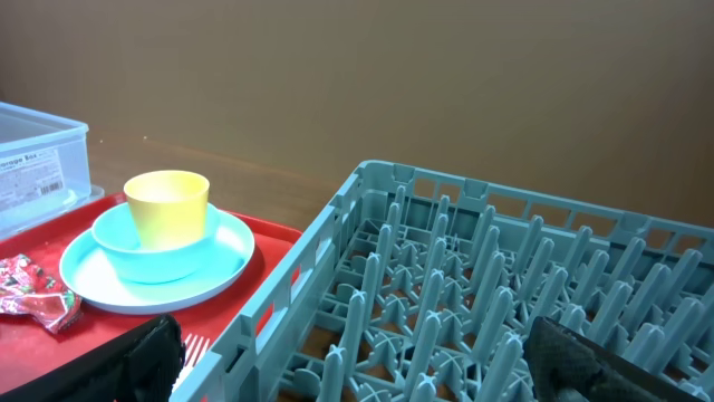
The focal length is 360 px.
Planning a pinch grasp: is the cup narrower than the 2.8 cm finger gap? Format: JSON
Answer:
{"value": false}
